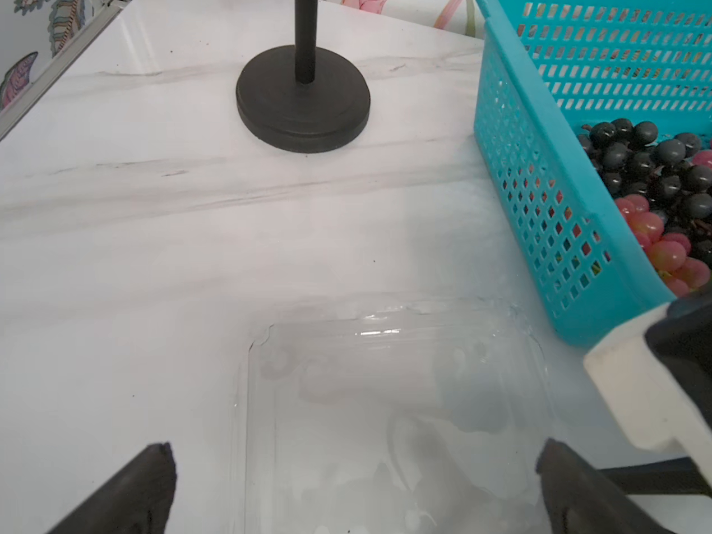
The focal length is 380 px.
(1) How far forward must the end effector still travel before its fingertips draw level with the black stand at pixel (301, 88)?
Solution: 10.2 in
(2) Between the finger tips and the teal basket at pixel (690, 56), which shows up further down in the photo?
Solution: The finger tips
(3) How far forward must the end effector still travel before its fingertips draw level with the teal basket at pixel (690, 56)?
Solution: 11.8 in
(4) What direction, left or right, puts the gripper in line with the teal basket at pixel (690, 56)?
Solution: Right
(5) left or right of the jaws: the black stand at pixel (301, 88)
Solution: Left
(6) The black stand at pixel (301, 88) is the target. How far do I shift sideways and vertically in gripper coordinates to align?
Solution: Left: 1.8 in and up: 2.4 in
